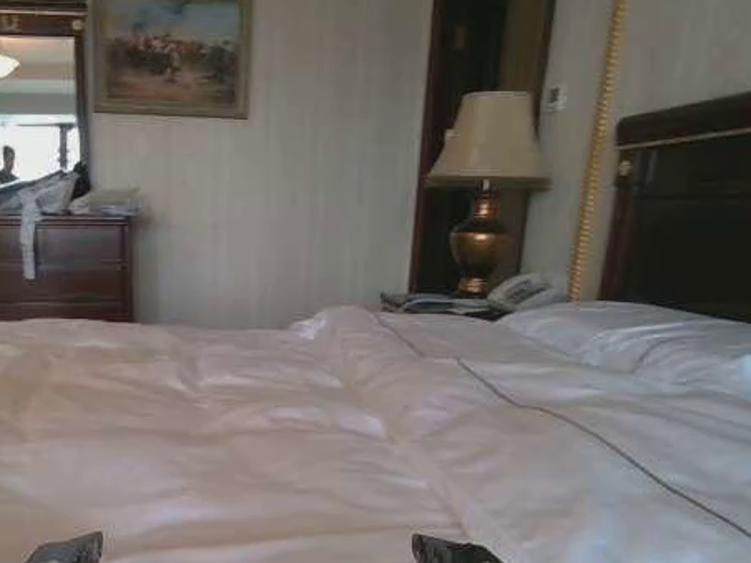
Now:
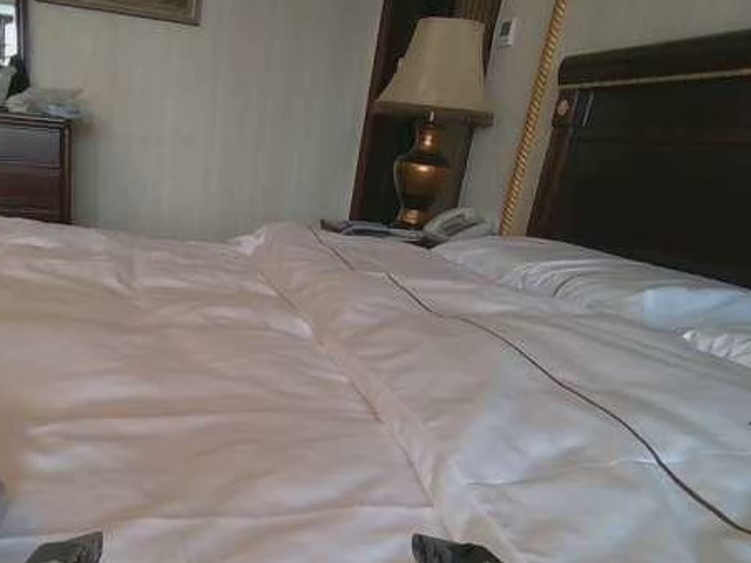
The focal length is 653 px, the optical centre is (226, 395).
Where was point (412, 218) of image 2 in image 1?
[475, 286]
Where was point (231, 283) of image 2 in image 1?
[295, 376]
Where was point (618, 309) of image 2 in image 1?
[715, 378]
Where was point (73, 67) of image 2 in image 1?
[131, 168]
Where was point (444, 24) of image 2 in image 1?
[490, 97]
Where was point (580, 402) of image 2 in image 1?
[693, 509]
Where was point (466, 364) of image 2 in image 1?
[555, 466]
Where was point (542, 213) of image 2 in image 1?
[613, 274]
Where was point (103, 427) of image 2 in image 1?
[173, 558]
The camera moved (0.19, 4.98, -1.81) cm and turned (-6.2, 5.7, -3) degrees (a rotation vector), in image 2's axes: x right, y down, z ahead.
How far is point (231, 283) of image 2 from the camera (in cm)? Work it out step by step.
Same point in image 1: (295, 376)
Lens distortion: small
Corrected for the turn = (295, 376) rotated by (6.2, -5.7, 3) degrees = (233, 307)
Shift in y = 307 - 283 = 24 px
Pixels from centre = 307 - 395 = -88 px
Depth = (focal length · move down - pixels from centre · move ahead) / shift = (653 · 4.98 - (-88) · (-1.81)) / 24 = (3251.94 - 159.28) / 24 = 3092.66 / 24 = 128.9 cm
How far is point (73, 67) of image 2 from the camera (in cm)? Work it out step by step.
Same point in image 1: (131, 168)
Lens distortion: small
Corrected for the turn = (131, 168) rotated by (6.2, -5.7, 3) degrees = (72, 73)
Shift in y = 73 - 67 = 6 px, too small to triangulate
Depth ≈ 330.1 cm
